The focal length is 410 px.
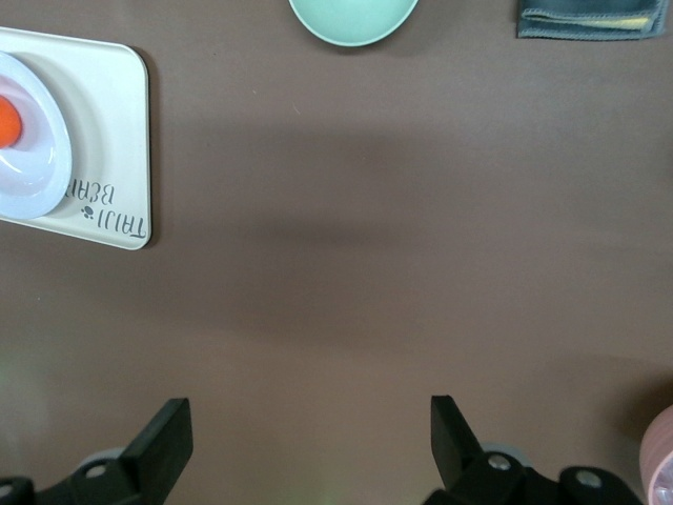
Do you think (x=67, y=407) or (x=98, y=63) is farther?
(x=67, y=407)

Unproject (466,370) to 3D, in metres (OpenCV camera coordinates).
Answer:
(0.166, 0.152, 0.528)

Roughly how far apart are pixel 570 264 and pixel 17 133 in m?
0.736

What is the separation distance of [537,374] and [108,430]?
71.9 cm

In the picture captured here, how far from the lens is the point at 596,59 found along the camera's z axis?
0.391 metres

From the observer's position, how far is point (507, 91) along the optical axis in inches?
16.43

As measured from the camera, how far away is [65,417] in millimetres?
740

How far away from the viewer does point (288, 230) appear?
0.523 m

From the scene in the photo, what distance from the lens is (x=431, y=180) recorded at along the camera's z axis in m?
0.463

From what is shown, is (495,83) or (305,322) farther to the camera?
(305,322)

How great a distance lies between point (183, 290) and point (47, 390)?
382mm

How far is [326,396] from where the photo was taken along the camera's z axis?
0.593 meters

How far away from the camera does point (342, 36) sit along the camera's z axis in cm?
41.0

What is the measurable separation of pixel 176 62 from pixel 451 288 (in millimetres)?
432

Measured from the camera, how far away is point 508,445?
0.550 metres

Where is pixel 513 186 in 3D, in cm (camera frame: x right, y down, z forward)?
(19.2, -7.4, 44.5)

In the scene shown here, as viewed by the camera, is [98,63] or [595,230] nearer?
[595,230]
